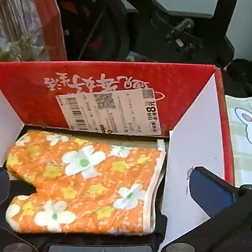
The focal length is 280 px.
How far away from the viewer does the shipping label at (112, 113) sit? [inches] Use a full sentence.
Along the camera's viewing axis, the shipping label at (112, 113) is 14.1 in out.

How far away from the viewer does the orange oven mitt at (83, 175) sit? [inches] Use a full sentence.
Along the camera's viewing axis, the orange oven mitt at (83, 175) is 12.8 in out.

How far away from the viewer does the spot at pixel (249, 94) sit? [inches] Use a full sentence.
Along the camera's viewing axis, the spot at pixel (249, 94) is 42.2 in out.

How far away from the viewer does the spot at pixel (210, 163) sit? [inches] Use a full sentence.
Along the camera's viewing axis, the spot at pixel (210, 163) is 9.3 in out.

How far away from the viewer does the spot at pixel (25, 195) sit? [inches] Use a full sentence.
Along the camera's viewing axis, the spot at pixel (25, 195) is 12.4 in out.

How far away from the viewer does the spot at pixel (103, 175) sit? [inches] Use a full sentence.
Along the camera's viewing axis, the spot at pixel (103, 175) is 12.7 in out.

